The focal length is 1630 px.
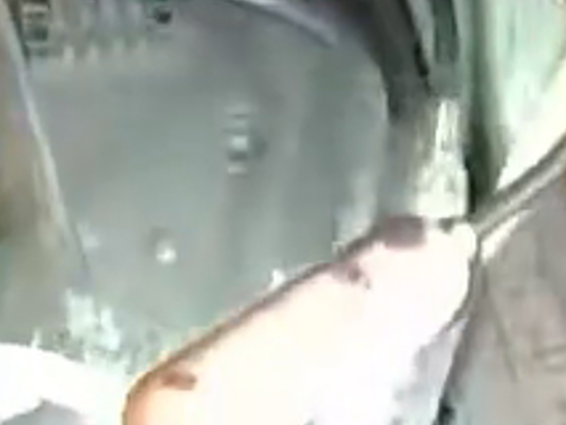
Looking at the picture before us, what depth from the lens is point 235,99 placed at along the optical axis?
0.568 m

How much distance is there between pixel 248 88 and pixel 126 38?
0.045 metres

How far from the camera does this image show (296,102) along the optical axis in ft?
1.838

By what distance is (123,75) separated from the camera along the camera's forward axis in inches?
22.04

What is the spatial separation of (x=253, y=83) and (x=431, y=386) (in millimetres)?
142

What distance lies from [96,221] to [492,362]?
141 mm

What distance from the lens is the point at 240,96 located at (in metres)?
0.569

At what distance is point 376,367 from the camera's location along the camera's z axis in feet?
1.481

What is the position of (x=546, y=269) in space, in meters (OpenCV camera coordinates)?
(0.175, 0.038, 1.089)

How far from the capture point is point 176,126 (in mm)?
561

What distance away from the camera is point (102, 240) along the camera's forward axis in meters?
0.539

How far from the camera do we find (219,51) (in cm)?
57.1

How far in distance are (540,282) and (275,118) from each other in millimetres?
559

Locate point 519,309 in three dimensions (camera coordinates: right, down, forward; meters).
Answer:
(0.156, 0.064, 1.079)

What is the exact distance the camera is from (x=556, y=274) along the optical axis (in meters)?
1.089

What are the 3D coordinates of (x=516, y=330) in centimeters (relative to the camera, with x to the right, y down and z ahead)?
(15.5, 7.8, 107.8)
